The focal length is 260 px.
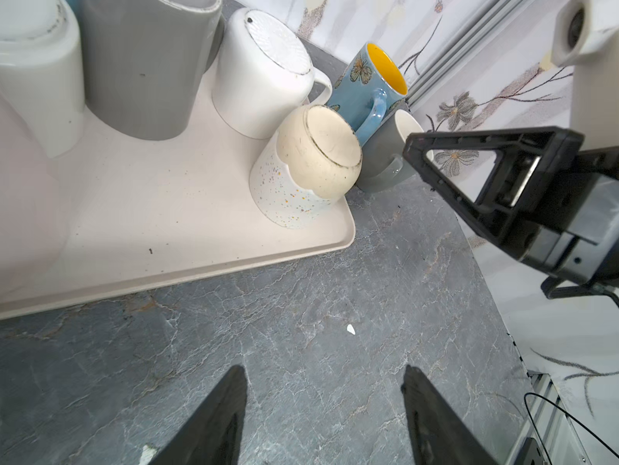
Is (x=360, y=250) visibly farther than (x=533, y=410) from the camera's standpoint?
No

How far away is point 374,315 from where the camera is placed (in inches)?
12.38

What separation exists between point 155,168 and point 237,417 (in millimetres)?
212

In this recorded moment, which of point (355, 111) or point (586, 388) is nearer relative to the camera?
point (355, 111)

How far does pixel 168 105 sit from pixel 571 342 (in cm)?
78.2

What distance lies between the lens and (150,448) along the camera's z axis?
0.167 metres

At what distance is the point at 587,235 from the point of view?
0.359ft

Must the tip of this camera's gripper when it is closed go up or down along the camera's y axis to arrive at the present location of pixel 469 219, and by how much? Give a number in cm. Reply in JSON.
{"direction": "up", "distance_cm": 5.7}

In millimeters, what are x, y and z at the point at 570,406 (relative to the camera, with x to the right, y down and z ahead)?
(551, 343, 510)

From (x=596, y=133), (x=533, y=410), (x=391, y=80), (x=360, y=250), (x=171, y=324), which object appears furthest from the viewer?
(x=533, y=410)

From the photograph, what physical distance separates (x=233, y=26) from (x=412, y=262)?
36.1cm

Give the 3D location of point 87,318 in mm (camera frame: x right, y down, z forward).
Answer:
(-139, 51, 175)

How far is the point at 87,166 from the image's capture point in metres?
0.205

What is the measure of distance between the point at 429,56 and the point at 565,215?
72.3cm

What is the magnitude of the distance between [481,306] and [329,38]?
599 mm

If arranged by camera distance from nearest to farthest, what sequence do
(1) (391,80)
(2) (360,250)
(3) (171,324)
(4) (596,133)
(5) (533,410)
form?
(4) (596,133) < (3) (171,324) < (2) (360,250) < (1) (391,80) < (5) (533,410)

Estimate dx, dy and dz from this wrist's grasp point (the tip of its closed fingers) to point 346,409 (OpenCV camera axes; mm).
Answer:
(31, 108, 153)

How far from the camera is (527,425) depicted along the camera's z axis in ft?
1.360

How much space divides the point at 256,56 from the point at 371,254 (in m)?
0.252

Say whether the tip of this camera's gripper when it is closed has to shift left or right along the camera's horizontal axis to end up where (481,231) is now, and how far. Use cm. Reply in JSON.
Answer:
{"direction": "right", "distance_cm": 9.7}

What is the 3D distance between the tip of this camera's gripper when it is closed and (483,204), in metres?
0.138

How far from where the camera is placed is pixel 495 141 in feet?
0.467

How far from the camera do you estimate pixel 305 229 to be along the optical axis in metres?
0.302

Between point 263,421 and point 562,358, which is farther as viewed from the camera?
point 562,358

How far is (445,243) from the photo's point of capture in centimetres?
49.4

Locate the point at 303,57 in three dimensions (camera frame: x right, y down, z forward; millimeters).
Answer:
(-6, -173, 273)

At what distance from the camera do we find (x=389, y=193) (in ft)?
1.454
